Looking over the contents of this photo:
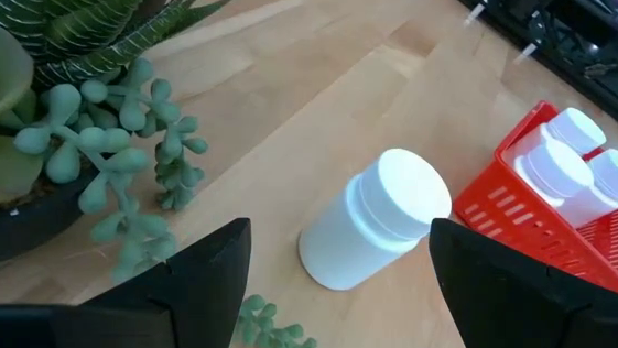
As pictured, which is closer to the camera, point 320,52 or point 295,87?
point 295,87

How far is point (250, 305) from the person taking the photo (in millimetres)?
160

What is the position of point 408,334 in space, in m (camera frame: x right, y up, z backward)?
(0.052, -0.085, -0.190)

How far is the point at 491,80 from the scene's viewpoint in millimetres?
475

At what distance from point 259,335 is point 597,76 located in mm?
734

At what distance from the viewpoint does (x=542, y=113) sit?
11.79 inches

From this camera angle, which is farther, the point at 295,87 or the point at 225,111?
the point at 295,87

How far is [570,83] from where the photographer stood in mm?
631

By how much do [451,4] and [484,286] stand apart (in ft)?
2.127

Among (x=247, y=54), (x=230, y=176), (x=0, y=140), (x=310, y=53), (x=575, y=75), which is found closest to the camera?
(x=0, y=140)

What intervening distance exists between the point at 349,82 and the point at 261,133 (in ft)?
0.392

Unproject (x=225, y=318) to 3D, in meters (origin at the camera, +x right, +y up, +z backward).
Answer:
(-0.020, -0.034, -0.083)

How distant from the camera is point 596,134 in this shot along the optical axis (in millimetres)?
276

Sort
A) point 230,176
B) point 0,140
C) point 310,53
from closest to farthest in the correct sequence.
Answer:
point 0,140
point 230,176
point 310,53

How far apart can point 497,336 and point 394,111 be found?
26.3 cm

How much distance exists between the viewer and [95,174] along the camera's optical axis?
0.346 ft

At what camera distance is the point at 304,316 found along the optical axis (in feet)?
0.560

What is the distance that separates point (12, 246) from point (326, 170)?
0.167 m

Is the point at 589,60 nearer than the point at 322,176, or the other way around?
the point at 322,176

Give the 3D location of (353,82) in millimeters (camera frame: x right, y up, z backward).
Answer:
(38, 81, -314)

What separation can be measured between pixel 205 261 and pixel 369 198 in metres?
0.084

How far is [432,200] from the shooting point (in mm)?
145

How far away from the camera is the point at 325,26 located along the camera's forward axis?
1.156ft
